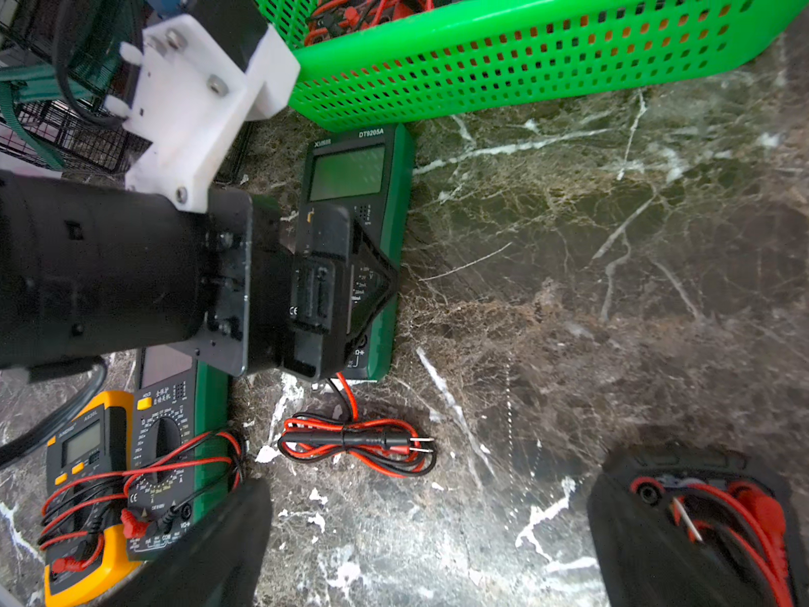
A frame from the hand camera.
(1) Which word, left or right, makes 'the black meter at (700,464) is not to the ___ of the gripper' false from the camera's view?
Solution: Right.
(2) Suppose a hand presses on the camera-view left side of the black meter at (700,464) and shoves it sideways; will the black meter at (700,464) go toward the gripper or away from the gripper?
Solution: Away from the gripper.
